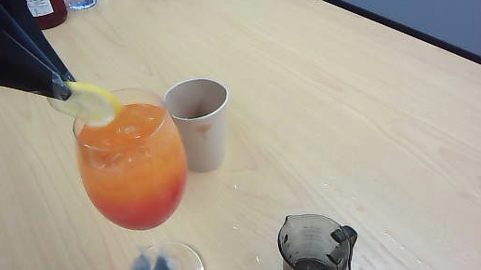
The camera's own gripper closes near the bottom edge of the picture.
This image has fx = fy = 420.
I need to center on the beige paper cup. Shift left or right? Tell me briefly.
That's right.
What left-right shift would put the TCP in line with the lemon slice (millimetres)? Tell me briefly.
Best guess: 68 mm to the left.
Please estimate the fingertips' distance from the goblet. [millimetres] Tell me briefly.
Around 181 mm, I'd say.
